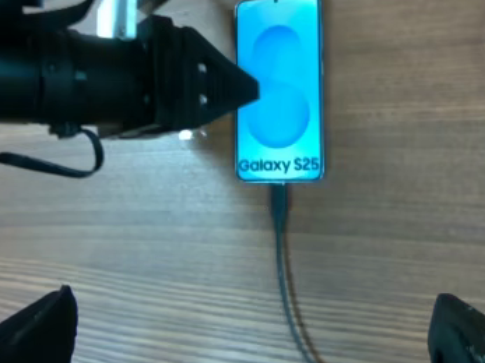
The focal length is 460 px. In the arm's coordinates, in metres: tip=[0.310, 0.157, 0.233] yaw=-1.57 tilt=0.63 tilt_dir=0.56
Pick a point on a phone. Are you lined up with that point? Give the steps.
Phone: at (280, 144)
Where the gripper would land if it went straight down: (376, 228)
Gap right in the image: about -0.069 m
Gap up in the image: about 0.061 m
Image right, in the arm's axes = (cos(yaw), sin(yaw)) = (cos(-1.57), sin(-1.57)) = (0.001, -1.000)
Image up, in the arm's axes = (-sin(yaw), cos(yaw)) = (1.000, 0.001)
Move = gap right * image right + gap up * image up = -0.069 * (0.001, -1.000) + 0.061 * (1.000, 0.001) = (0.061, 0.069) m
Target = tip + move = (0.310, 0.157) + (0.061, 0.069) = (0.371, 0.226) m
Length of the move = sqrt(0.061^2 + 0.069^2) = 0.092 m
Lined up (within 0.02 m)? 0.092 >= 0.02, so no
